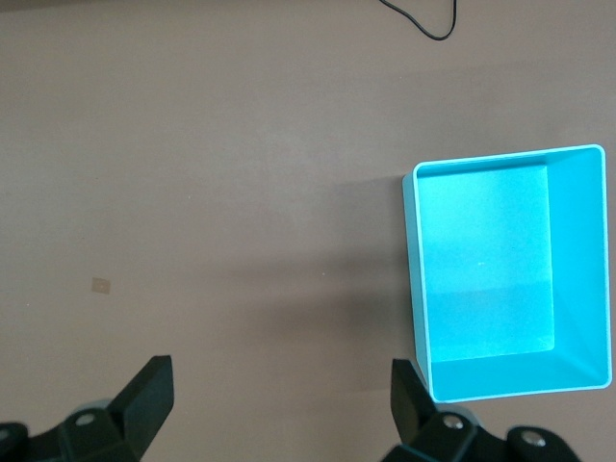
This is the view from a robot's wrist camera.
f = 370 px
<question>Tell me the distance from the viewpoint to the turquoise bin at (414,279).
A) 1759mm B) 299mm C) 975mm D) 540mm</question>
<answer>D</answer>
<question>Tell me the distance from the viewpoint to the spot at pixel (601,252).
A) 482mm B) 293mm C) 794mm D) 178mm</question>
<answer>A</answer>
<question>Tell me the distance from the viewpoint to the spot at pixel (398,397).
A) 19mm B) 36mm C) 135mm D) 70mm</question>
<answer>C</answer>
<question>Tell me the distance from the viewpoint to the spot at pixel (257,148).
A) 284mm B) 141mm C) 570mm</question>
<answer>C</answer>
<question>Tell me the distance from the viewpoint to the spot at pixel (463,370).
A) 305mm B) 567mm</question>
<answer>B</answer>
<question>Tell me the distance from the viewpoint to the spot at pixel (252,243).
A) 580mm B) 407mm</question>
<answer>A</answer>
